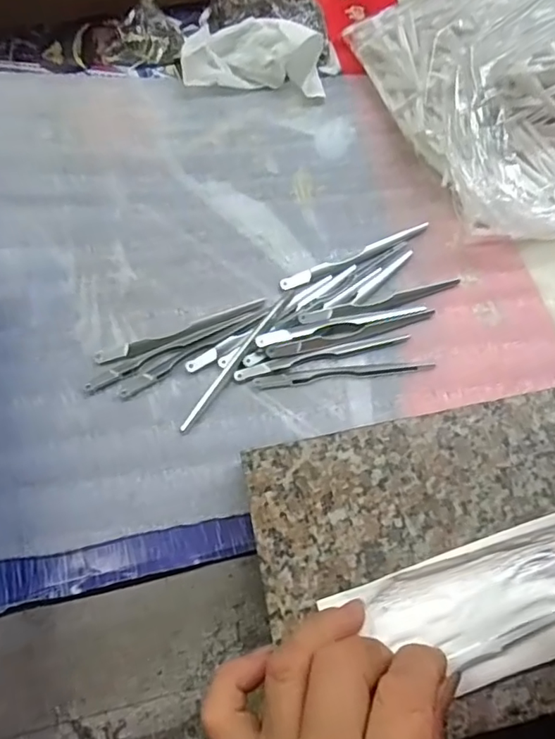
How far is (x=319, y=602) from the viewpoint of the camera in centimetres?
23.1

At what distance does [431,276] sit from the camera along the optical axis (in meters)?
0.327

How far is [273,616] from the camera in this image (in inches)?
9.03

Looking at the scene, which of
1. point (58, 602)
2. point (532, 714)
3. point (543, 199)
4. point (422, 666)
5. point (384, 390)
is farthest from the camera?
point (543, 199)

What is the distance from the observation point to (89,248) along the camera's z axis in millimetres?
336

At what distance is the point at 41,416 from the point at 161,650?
5.37 inches

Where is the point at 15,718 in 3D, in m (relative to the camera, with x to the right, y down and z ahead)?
(-0.119, 0.158, 0.241)

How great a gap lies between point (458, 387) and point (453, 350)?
0.023 m

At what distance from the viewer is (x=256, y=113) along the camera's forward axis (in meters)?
0.378

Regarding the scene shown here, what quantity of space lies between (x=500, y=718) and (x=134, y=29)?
46.9 cm

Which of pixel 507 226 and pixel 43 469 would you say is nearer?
pixel 43 469

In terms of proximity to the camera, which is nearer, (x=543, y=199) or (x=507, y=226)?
(x=507, y=226)

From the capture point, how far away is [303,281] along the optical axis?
32.4cm

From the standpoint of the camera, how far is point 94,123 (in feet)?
1.164

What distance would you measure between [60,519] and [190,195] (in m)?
0.215

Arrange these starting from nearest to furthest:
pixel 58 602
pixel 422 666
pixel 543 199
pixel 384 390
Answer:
pixel 422 666 < pixel 58 602 < pixel 384 390 < pixel 543 199

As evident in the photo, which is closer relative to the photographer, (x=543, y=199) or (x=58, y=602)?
(x=58, y=602)

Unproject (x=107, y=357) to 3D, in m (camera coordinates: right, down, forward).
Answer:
(-0.098, -0.007, 0.306)

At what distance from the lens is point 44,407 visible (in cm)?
29.4

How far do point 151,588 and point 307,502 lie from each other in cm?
9.0

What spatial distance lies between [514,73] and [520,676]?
350 mm

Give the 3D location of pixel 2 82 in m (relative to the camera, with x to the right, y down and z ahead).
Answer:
(-0.179, -0.187, 0.347)

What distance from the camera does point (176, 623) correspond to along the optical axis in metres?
0.257
